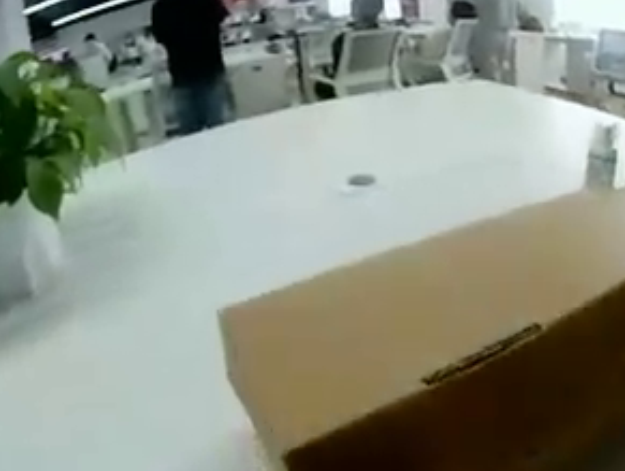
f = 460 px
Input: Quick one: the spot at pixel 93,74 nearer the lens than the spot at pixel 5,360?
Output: No
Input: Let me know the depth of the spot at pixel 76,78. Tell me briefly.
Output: Maybe 55.4 centimeters.
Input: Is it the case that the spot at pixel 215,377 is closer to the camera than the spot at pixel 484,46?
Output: Yes
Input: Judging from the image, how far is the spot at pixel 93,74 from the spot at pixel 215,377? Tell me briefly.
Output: About 555.3 centimeters apart.
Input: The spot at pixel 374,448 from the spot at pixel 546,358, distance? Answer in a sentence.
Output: It comes to 5.8 centimeters.
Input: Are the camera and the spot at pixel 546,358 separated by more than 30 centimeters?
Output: No
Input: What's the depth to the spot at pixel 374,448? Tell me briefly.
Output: 9.7 centimeters or so.
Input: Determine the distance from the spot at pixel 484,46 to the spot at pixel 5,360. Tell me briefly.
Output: ~368.0 centimeters
